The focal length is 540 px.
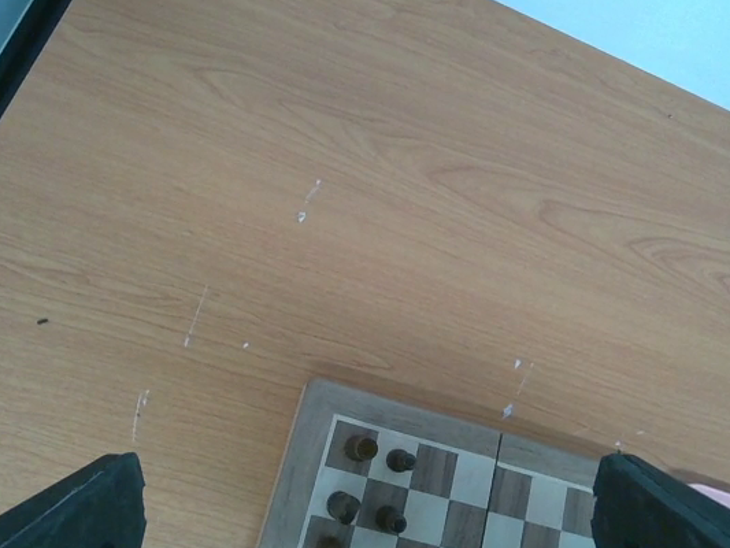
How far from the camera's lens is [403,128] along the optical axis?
459mm

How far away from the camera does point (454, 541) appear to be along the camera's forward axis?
0.349 m

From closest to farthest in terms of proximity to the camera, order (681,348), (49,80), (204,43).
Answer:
1. (49,80)
2. (204,43)
3. (681,348)

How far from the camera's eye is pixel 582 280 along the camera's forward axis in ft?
1.511

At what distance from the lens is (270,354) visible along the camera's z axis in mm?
379

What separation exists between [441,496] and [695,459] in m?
0.241

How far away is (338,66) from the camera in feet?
1.510

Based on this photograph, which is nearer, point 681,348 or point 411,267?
point 411,267

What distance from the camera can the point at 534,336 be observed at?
43.4 centimetres

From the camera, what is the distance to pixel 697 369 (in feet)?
1.526

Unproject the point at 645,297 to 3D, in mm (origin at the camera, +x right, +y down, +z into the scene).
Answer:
(249, 21, 472)

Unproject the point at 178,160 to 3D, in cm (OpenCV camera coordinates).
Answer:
(-13.9, -8.4, 40.2)

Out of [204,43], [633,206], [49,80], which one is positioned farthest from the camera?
[633,206]

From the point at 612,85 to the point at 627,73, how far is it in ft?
0.092

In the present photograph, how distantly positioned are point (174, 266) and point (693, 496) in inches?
14.10

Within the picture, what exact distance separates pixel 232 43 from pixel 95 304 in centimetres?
23.6

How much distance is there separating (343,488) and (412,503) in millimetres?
49

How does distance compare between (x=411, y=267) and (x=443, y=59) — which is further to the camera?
(x=443, y=59)

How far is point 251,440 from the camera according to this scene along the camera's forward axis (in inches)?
14.14

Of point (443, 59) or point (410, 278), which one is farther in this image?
point (443, 59)

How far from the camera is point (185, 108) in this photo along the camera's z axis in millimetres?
415

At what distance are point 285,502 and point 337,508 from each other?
3.4 cm

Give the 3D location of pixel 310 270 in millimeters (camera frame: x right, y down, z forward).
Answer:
(-41, -2, 403)
